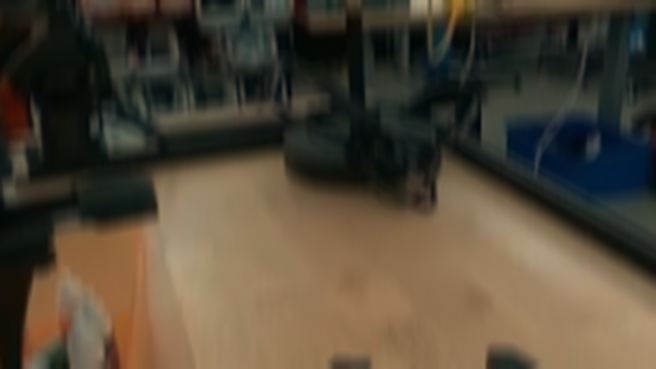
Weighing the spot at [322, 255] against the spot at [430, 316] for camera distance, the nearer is the spot at [430, 316].
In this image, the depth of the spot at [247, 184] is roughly 663 mm.
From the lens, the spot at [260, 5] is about 2284 mm away.
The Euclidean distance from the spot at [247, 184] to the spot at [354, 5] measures 192 mm.
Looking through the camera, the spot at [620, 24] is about 2836 mm away.
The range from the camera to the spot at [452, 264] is 483 mm.
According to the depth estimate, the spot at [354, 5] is 655 mm from the camera.
